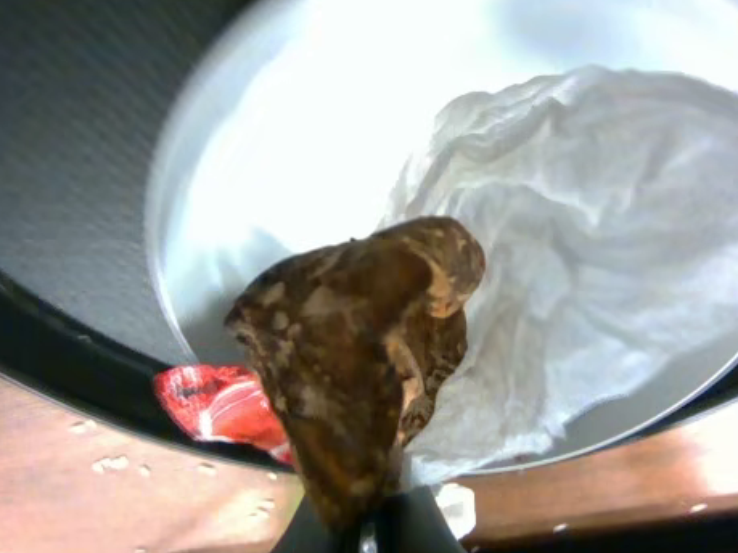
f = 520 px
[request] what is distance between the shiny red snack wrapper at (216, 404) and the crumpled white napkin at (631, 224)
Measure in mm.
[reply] About 145 millimetres
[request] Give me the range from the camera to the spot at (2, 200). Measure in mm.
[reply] About 163 millimetres
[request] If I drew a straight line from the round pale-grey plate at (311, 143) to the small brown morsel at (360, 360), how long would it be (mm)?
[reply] About 91 millimetres
